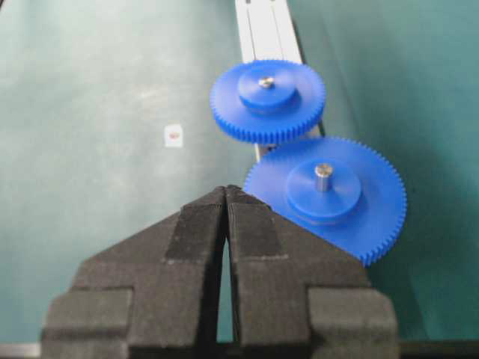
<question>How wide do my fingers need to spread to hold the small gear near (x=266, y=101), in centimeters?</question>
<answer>9.5 cm</answer>
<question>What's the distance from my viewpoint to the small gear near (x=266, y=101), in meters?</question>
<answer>0.390 m</answer>
